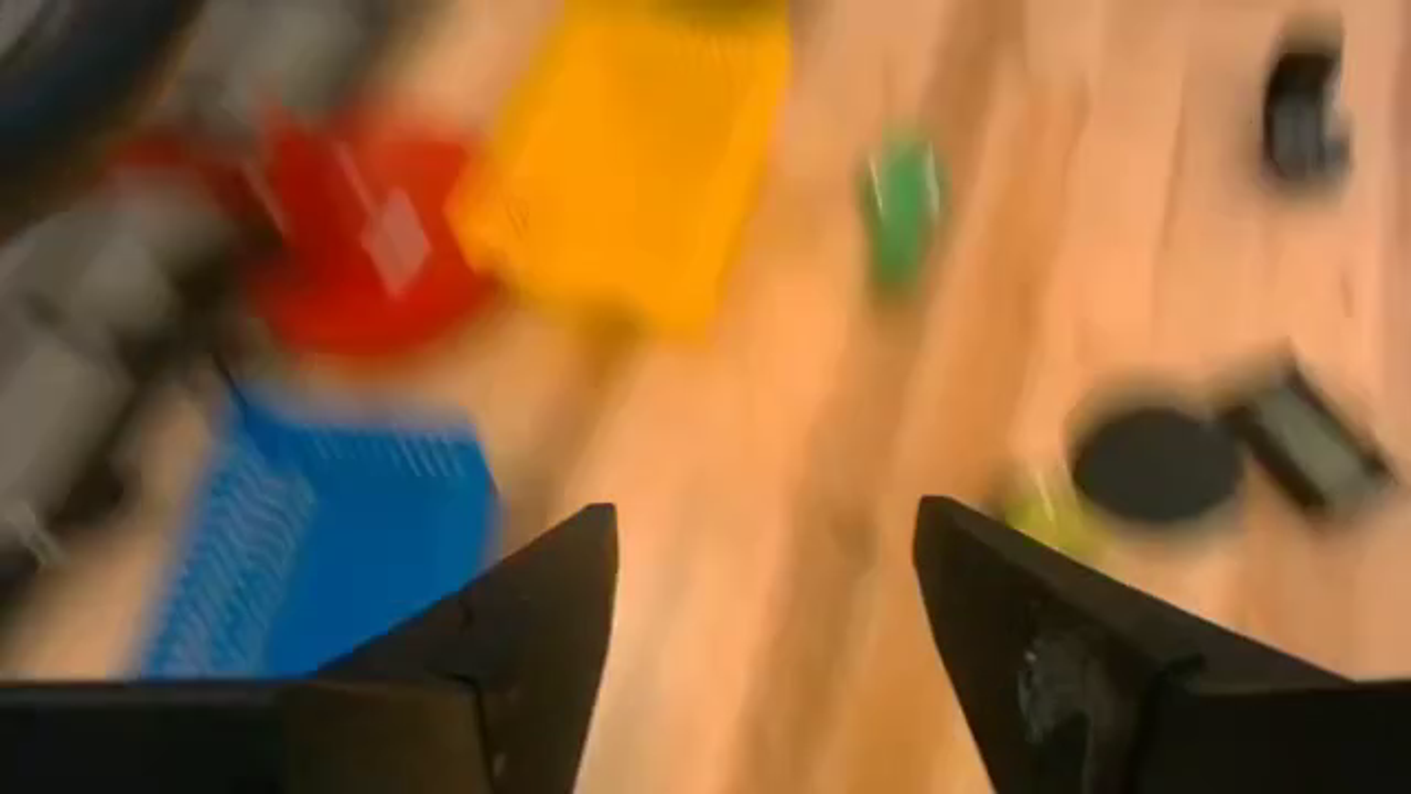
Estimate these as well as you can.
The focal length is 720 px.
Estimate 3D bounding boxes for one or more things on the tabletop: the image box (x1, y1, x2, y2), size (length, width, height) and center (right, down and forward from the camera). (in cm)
- small black object: [1263, 31, 1349, 185]; [7.1, 3.6, 2.2]; [27.4, -13.3, 32.9] cm

